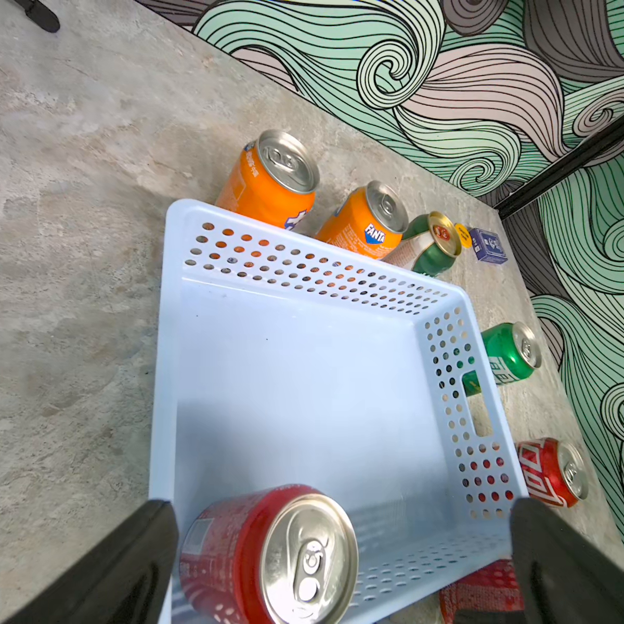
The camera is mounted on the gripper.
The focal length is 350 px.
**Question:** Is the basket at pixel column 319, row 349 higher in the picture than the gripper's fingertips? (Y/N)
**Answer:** Y

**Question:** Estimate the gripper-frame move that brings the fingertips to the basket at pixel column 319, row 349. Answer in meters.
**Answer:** 0.023 meters to the left, then 0.100 meters down, then 0.242 meters forward

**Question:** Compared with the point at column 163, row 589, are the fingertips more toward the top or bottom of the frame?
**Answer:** top

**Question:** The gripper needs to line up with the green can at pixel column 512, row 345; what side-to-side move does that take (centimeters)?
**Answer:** 19.0 centimeters to the right

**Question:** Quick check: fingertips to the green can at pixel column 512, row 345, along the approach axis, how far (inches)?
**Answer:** 10.7 inches

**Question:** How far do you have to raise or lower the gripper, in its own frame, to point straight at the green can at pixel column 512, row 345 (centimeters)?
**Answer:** 11.3 centimeters down

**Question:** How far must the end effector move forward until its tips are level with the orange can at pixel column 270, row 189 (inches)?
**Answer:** 8.2 inches

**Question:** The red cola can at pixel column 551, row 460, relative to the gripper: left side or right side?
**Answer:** right

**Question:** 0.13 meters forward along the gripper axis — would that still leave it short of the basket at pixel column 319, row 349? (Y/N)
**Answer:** Y

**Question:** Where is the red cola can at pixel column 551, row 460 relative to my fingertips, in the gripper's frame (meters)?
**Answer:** 0.211 meters to the right, then 0.190 meters down, then 0.190 meters forward

